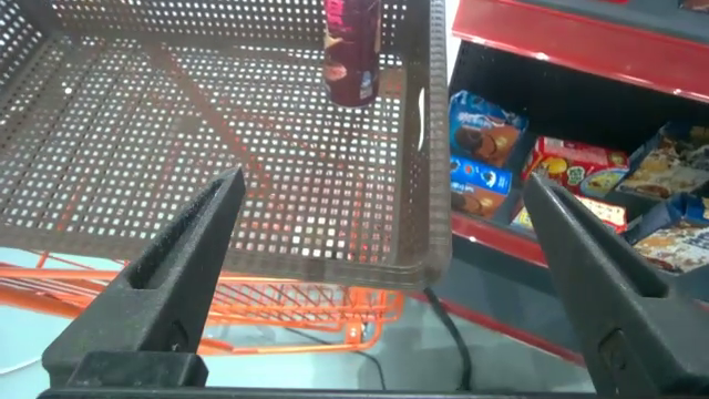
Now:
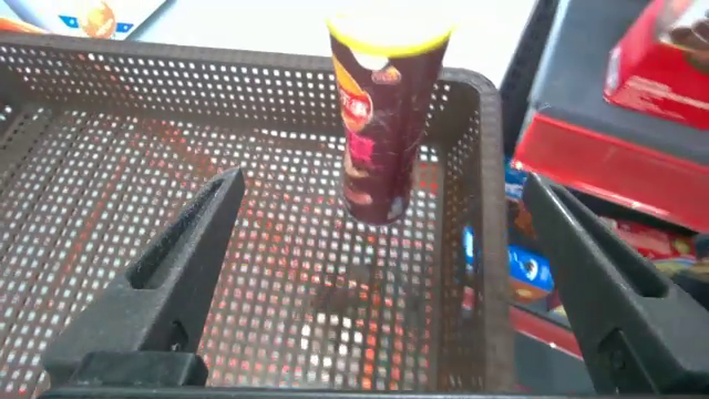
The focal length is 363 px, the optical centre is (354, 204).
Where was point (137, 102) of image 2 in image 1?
[143, 25]
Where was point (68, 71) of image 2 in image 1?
out of view
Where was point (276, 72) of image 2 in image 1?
out of view
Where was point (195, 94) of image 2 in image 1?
[192, 15]
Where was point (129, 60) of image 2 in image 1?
out of view
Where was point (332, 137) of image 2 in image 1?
[315, 51]
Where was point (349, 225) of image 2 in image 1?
[328, 116]
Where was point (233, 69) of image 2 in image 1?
out of view
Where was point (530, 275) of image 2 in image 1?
[489, 183]
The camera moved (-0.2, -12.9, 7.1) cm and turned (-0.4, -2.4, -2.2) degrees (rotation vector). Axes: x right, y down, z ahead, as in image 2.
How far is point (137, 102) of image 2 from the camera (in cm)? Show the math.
Same point in image 1: (143, 25)
Lens distortion: small
With the camera's turn undone = (143, 25) rotated by (0.4, 2.4, 2.2) degrees = (169, 18)
Shift in y = 18 - 102 = -84 px
Pixels from centre = 18 - 204 = -186 px
Depth = (focal length × move down - pixels from centre × move ahead) / shift = (363 × (-12.9) - (-186) × 7.1) / (-84) = (-4682.7 - (-1320.6)) / (-84) = -3362.1 / (-84) = 40.0 cm
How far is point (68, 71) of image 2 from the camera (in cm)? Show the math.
Same point in image 1: out of view, so can't triangulate
Estimated depth ≈ 37.4 cm
